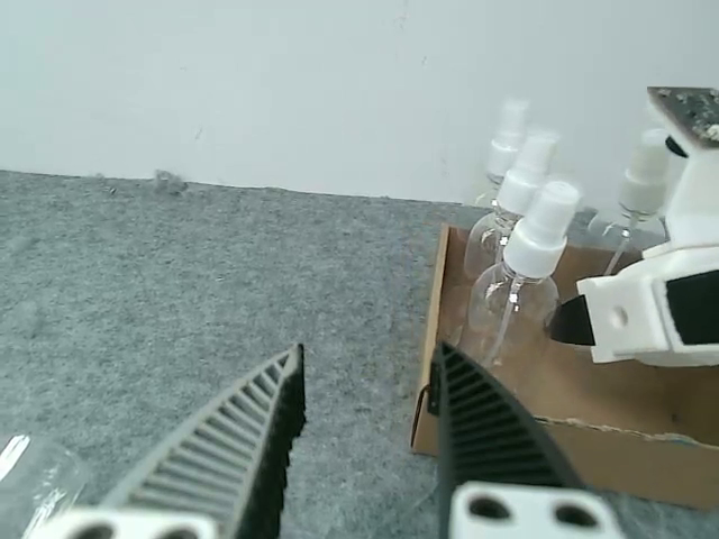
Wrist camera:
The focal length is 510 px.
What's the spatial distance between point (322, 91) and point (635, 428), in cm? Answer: 37.8 cm
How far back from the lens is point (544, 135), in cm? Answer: 27.0 cm
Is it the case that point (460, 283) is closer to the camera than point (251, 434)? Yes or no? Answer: no
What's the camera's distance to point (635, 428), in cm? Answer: 30.9 cm
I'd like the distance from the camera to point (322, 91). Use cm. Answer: 48.4 cm
